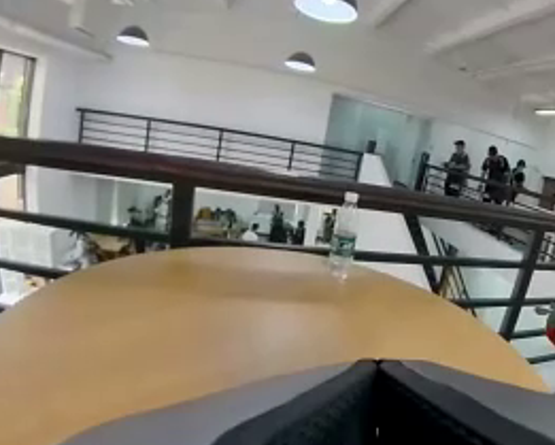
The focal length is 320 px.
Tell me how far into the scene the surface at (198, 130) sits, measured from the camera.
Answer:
approximately 645.7 centimeters
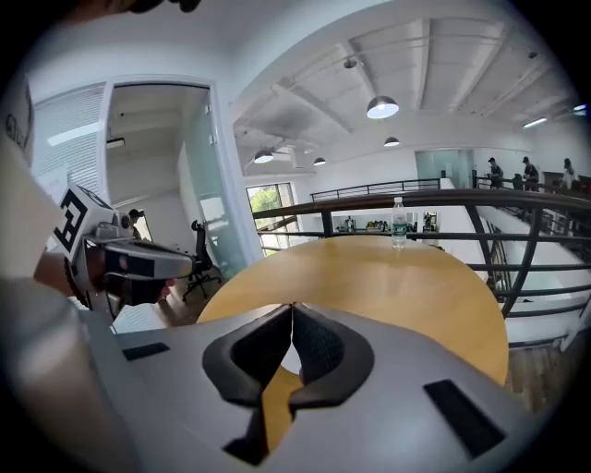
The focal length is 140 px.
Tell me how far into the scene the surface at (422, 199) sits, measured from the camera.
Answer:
approximately 53.5 centimeters
